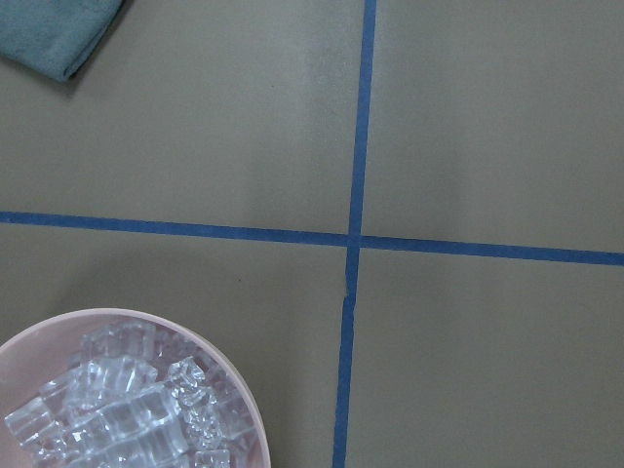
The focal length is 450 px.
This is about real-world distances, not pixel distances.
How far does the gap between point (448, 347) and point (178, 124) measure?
28.6cm

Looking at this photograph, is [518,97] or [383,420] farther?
[518,97]

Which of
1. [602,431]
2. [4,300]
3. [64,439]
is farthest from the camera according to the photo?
[4,300]

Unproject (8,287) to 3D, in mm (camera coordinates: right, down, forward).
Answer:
(-252, 45, 372)

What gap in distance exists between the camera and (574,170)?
0.364 meters

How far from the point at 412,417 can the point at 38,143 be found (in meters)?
0.383

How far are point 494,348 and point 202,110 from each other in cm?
30.6

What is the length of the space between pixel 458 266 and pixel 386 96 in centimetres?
15.2

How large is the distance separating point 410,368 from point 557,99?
24.9 centimetres

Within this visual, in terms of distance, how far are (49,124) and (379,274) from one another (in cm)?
30.8

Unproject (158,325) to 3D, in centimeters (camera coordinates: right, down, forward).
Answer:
(-10.5, 6.3, 30.6)

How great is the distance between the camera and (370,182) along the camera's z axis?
36.9 centimetres

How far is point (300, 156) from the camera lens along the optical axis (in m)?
0.374

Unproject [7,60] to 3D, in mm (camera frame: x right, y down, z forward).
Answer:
(-268, -151, 393)

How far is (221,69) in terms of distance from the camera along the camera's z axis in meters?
0.385

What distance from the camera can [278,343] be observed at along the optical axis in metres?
0.358

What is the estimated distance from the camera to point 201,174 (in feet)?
1.232

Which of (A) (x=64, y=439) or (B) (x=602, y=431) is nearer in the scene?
(A) (x=64, y=439)

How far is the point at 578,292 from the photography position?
0.354 m

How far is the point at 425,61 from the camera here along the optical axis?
14.90 inches

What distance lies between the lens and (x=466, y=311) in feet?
1.166

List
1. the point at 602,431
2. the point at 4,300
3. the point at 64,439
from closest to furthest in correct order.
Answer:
1. the point at 64,439
2. the point at 602,431
3. the point at 4,300
